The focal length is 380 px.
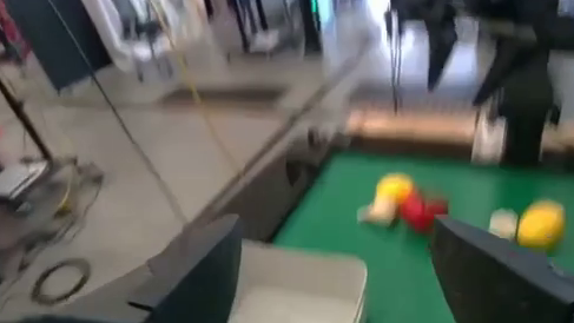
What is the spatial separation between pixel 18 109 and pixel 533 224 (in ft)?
11.308

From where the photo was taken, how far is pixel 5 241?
252.3cm

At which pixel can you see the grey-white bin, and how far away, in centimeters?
[291, 310], 51.5 centimeters

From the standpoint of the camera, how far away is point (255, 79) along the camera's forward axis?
13.220 feet

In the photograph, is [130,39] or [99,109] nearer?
[99,109]

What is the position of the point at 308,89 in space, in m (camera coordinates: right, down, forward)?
(0.197, -0.659, 3.501)

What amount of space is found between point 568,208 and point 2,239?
10.024ft

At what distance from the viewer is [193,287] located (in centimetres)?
7.2

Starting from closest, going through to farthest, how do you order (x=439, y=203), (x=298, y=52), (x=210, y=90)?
(x=439, y=203), (x=210, y=90), (x=298, y=52)

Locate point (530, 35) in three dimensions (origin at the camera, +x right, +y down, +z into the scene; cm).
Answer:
(23.1, -11.9, 35.0)

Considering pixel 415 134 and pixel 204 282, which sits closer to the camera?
pixel 204 282

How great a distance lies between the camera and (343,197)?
2.284 ft

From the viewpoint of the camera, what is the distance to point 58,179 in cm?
307.8

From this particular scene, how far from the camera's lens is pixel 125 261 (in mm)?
2069

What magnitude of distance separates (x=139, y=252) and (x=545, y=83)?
6.701 ft

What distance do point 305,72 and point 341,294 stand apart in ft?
11.542

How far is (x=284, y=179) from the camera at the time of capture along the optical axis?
30.33 inches

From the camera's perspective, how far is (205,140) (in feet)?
10.196
